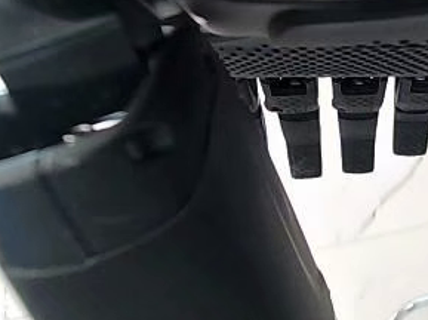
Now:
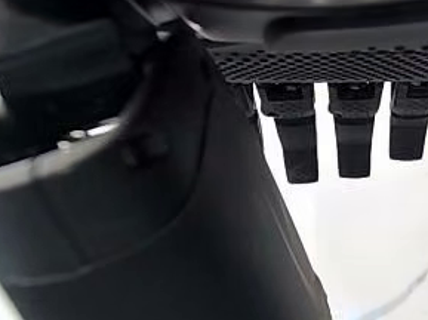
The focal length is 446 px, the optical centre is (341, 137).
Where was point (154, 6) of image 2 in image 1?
on the gripper
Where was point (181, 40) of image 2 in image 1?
on the gripper
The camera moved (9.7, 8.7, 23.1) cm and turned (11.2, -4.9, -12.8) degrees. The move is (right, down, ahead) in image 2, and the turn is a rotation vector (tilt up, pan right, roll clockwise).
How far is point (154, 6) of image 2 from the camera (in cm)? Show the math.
In image 1: it moves with the camera, so can't triangulate
Depth by eye ~ 5.4 cm
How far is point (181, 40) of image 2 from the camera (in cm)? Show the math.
In image 1: it moves with the camera, so can't triangulate
Depth by eye ~ 6.0 cm
